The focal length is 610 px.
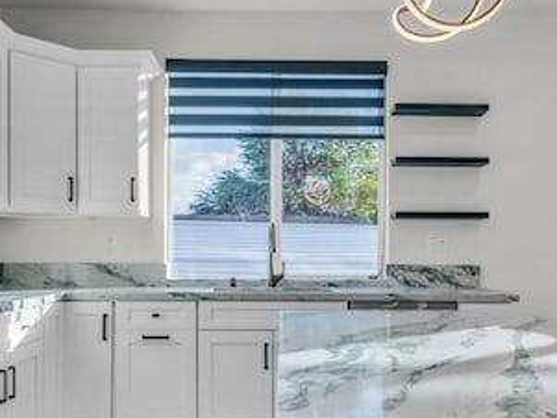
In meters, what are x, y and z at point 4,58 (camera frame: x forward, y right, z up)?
(3.34, -1.47, 0.80)

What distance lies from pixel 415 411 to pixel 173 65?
11.4ft

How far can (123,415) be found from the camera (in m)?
3.23

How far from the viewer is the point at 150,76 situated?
383cm

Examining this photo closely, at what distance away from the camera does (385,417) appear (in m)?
0.81

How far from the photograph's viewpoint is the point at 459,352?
4.40ft

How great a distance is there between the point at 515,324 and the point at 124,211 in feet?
8.02

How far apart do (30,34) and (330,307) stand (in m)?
2.64

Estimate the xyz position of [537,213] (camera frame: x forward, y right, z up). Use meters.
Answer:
(3.97, 1.69, -0.03)

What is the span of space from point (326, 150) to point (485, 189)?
107cm

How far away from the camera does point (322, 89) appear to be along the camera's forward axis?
13.2 feet

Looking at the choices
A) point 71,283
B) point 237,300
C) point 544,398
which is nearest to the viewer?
point 544,398

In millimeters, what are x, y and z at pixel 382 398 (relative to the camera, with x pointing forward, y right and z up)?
(909, 158, -290)

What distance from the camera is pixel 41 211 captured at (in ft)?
11.4

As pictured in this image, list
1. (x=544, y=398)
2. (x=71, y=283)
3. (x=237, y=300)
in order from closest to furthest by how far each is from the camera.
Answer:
1. (x=544, y=398)
2. (x=237, y=300)
3. (x=71, y=283)

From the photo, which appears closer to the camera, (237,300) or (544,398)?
(544,398)

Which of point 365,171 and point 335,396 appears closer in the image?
point 335,396

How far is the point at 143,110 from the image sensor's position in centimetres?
369

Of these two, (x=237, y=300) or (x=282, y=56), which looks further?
(x=282, y=56)

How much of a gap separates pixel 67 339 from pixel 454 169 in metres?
2.58

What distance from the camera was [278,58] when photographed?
402 centimetres

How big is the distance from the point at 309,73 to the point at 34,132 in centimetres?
173

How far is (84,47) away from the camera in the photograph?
4036 millimetres
